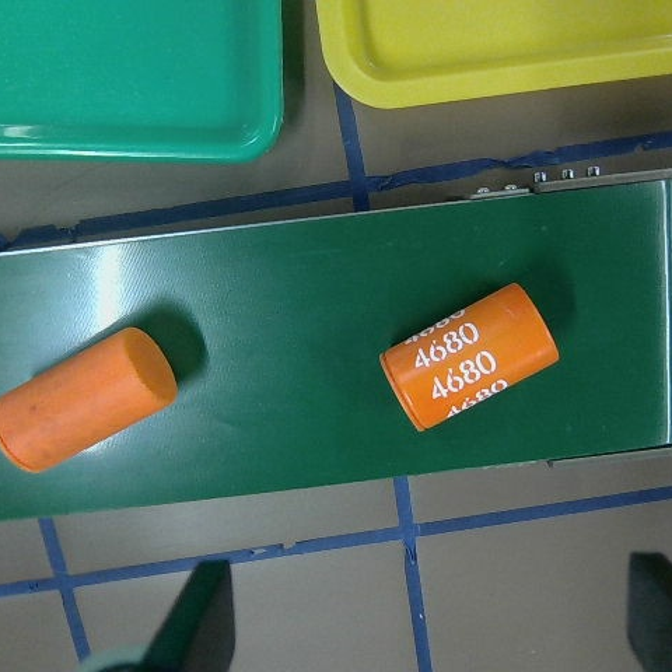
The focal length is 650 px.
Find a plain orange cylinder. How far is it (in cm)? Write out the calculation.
Location: (118, 381)
Edge pixels: (61, 363), (102, 440)
Size in the image = √((102 − 61)² + (440 − 363)²) = 87 px
Actual size ≈ 4.5 cm
Depth = focal length × actual size ÷ size in the image = 650 × 4.5 ÷ 87 = 33.6 cm
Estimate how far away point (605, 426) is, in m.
0.368
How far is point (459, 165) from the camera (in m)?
0.402
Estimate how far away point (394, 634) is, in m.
0.478
